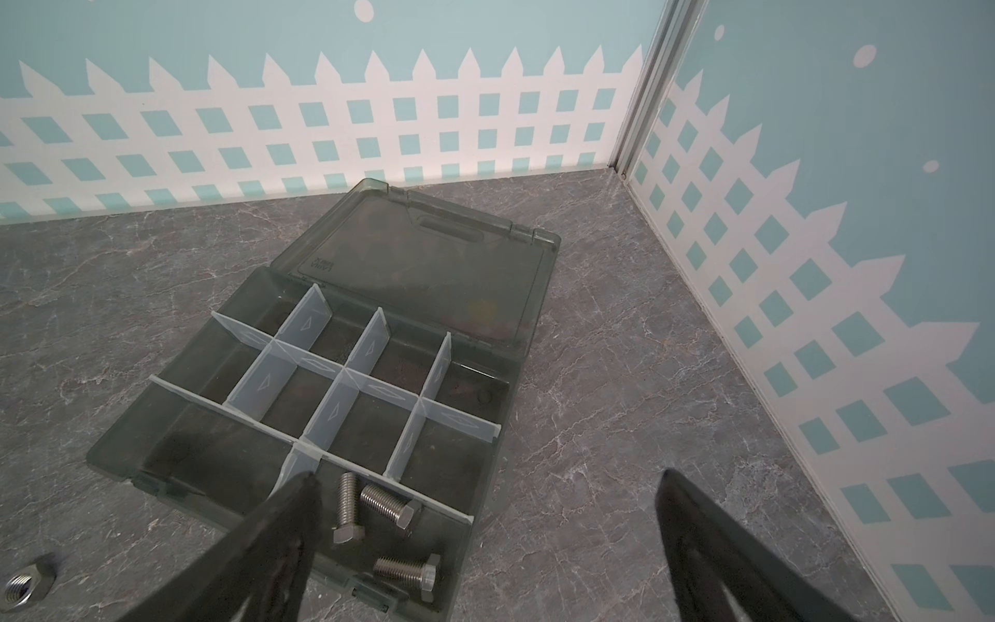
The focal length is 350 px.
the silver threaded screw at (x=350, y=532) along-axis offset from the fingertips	10.1 centimeters.
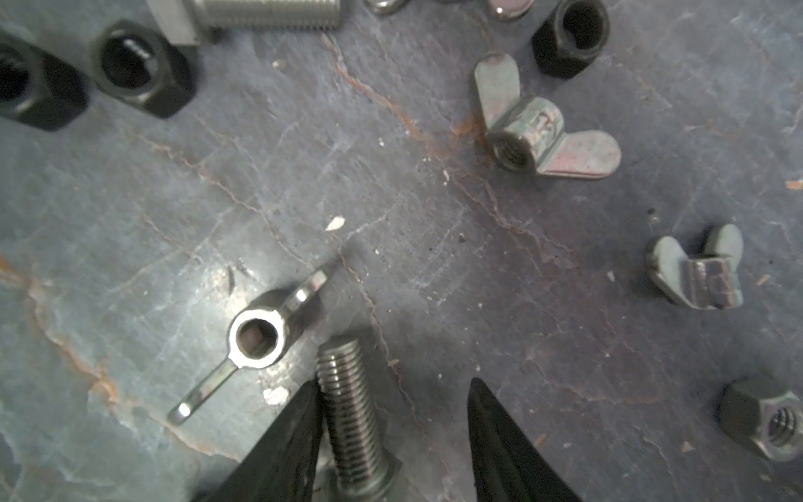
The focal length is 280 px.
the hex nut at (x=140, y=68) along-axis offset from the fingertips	4.1 centimeters.
